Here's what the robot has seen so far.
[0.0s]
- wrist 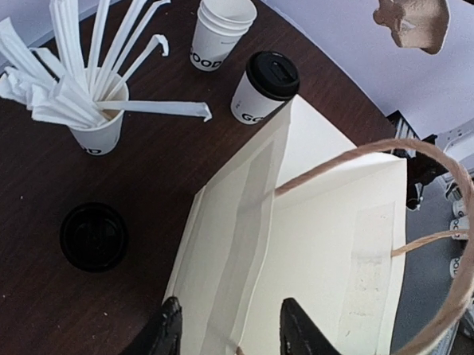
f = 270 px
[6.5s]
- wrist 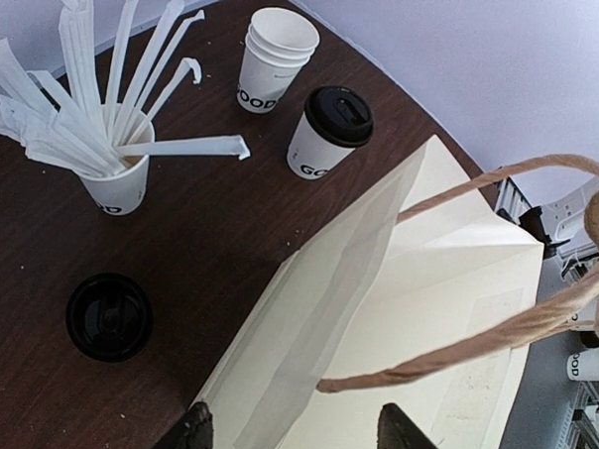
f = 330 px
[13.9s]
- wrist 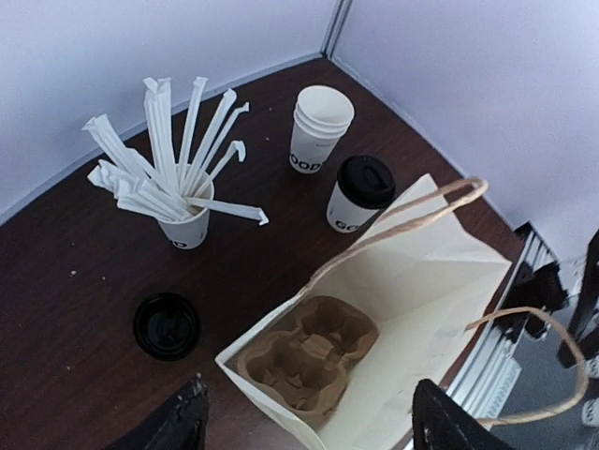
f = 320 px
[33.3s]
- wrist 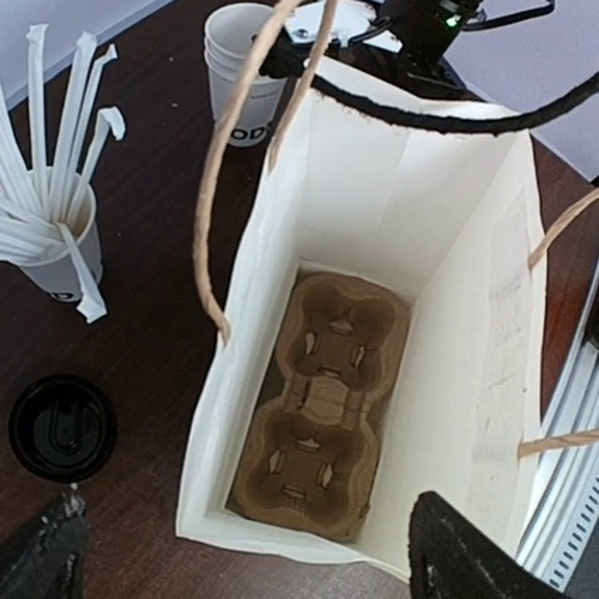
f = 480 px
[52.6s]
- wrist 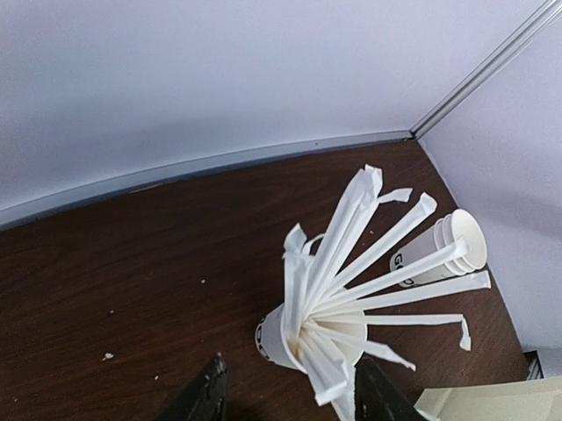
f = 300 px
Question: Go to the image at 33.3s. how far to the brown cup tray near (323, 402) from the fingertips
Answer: Approx. 288mm.

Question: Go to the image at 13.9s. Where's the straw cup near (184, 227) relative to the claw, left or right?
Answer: Left.

